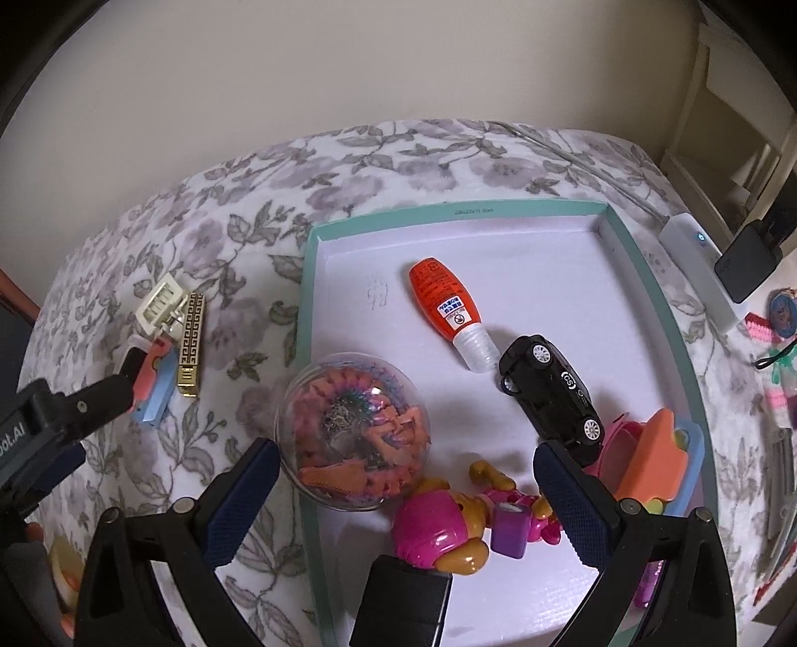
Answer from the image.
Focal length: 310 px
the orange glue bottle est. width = 2.6 centimetres
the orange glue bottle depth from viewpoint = 17.0 centimetres
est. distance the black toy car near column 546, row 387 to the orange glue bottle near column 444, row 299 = 7.4 centimetres
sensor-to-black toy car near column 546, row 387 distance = 13.4 centimetres
